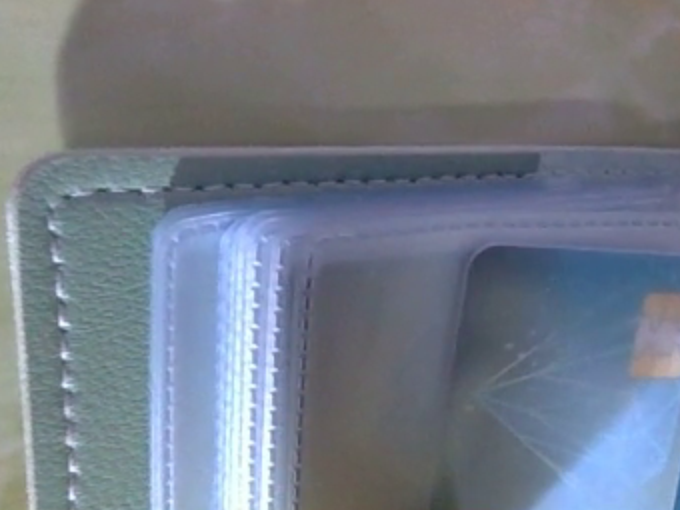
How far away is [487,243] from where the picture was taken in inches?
3.27

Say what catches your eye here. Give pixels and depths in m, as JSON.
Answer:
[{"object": "blue card", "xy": [663, 385], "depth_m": 0.094}]

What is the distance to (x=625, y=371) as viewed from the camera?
92 millimetres

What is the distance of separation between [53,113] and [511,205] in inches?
1.85

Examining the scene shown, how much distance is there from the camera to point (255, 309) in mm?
75

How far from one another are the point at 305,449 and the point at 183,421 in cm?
1.2

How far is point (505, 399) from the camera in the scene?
89 millimetres

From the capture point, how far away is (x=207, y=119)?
0.08 metres

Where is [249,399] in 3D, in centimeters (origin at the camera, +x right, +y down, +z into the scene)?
(-0.9, 1.4, 7.8)

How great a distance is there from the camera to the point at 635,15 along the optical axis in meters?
0.10

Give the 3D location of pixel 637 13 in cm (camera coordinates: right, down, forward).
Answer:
(3.8, -3.1, 9.7)

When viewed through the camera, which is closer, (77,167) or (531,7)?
(77,167)

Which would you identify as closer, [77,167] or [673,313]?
[77,167]

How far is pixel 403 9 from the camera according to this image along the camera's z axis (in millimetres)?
85

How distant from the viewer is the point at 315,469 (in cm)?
8.2

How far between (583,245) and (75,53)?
0.06 m

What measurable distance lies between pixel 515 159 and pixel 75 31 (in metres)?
0.05
